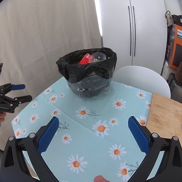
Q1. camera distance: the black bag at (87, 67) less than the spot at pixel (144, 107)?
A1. Yes

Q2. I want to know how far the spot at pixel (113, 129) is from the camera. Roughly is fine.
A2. 28 cm

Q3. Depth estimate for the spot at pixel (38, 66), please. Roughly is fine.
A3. 61 cm

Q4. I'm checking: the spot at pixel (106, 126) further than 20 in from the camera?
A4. No

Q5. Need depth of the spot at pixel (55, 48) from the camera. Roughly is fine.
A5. 69 cm

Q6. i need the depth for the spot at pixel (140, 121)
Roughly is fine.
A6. 28 cm

